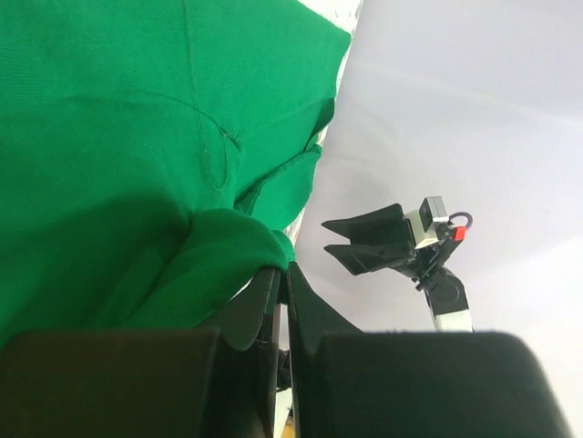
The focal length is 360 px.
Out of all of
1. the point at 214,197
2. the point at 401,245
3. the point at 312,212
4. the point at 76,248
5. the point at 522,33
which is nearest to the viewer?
the point at 76,248

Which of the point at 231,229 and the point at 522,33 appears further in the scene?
the point at 522,33

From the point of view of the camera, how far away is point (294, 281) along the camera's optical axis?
11.2 cm

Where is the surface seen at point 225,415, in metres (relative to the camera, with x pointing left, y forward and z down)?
(0.006, 0.039, 0.021)

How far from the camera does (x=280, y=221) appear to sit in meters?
0.470

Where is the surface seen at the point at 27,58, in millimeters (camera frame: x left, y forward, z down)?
(65, 89, -41)

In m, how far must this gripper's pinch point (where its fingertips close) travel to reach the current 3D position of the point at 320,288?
0.820

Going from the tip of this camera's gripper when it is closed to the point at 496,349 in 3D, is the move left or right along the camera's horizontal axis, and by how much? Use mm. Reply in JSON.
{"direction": "right", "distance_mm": 21}

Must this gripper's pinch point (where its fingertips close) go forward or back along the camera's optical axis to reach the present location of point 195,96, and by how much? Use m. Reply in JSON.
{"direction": "forward", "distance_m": 0.024}

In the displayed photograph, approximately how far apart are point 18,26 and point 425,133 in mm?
738

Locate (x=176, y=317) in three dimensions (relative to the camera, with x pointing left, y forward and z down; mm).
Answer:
(39, 129, 34)

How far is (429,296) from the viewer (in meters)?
0.586

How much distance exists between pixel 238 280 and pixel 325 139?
2.224 ft

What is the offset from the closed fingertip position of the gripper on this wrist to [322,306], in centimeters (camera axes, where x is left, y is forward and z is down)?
(-1.1, -5.7, 0.4)

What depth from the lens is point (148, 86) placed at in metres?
0.137

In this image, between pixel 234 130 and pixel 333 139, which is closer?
pixel 234 130

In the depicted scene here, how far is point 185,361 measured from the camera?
0.105ft

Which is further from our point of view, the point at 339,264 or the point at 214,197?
the point at 339,264

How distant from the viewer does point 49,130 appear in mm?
102

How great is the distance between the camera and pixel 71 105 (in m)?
0.107

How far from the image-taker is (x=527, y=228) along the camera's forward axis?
2.399ft

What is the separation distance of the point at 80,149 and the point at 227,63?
0.368ft

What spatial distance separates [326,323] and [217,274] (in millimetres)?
66

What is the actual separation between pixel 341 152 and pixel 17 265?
2.361 ft

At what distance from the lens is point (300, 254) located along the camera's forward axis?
0.915 metres

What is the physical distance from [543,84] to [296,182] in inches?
20.01

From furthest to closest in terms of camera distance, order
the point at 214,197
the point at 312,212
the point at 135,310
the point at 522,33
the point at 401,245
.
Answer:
the point at 312,212, the point at 522,33, the point at 401,245, the point at 214,197, the point at 135,310
